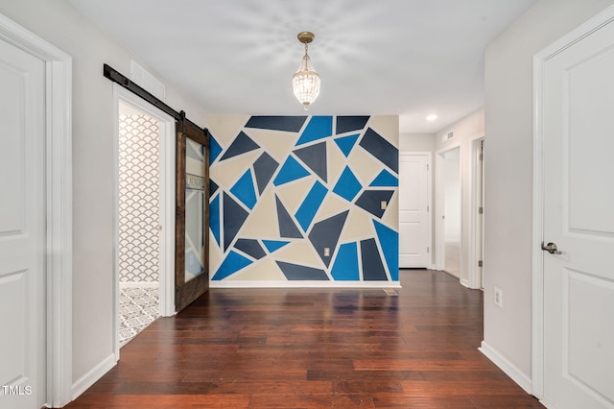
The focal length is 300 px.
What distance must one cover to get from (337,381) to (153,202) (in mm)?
3393

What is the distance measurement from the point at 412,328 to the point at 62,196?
2959mm

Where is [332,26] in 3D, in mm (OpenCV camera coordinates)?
(177, -1242, 2107)

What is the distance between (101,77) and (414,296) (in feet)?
12.9

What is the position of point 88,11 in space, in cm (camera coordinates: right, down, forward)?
(-141, -125, 195)

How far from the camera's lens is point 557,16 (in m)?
1.73

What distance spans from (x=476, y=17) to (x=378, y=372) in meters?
2.52

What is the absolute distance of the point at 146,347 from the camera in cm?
254

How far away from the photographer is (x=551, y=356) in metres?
1.78

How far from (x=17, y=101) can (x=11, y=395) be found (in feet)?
5.04

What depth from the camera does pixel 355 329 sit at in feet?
9.40

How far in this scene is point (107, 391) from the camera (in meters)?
1.95

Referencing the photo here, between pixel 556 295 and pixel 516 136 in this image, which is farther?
pixel 516 136

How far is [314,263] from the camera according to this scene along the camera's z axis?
4348mm

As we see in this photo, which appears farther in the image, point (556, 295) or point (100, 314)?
point (100, 314)

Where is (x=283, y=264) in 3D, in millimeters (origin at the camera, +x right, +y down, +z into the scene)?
(-339, 865, 4355)

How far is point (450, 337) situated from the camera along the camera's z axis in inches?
107

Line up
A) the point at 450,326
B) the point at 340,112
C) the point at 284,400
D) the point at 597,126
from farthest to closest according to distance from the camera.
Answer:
the point at 340,112 > the point at 450,326 > the point at 284,400 > the point at 597,126

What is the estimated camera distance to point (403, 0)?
1.84m

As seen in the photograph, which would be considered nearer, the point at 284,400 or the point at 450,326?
the point at 284,400

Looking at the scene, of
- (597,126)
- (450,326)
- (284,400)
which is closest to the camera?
(597,126)

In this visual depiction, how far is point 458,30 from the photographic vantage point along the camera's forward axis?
2.17m

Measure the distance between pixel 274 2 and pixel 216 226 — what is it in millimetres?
3128
